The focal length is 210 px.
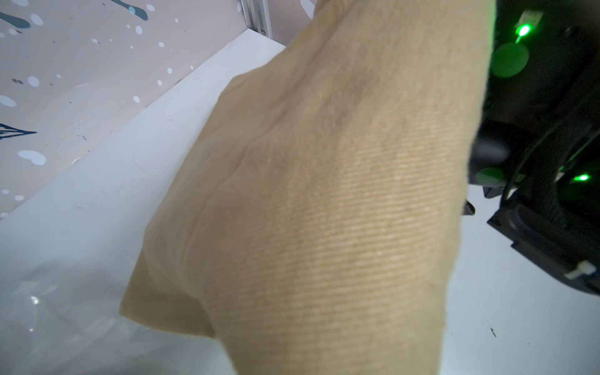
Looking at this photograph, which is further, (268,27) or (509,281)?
(268,27)

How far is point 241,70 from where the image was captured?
402mm

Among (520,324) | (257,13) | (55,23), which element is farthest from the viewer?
(257,13)

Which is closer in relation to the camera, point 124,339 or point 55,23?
point 124,339

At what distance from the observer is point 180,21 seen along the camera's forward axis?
39.1 cm

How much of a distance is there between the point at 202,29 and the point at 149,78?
14.1cm

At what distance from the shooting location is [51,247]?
27.7 cm

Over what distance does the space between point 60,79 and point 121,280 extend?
29.1 centimetres

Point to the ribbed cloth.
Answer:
(324, 194)

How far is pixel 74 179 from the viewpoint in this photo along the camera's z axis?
1.052ft

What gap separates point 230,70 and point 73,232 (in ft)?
1.111

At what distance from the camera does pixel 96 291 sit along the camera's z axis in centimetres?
25.1

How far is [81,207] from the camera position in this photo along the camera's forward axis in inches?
11.79

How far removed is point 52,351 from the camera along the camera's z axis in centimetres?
22.5

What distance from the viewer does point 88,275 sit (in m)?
0.260

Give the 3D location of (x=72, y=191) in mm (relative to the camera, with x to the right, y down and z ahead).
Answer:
(-336, 11, 311)

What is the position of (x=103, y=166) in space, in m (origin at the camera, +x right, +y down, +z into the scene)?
(-0.303, -0.024, 0.327)

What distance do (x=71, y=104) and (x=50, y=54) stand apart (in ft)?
0.213
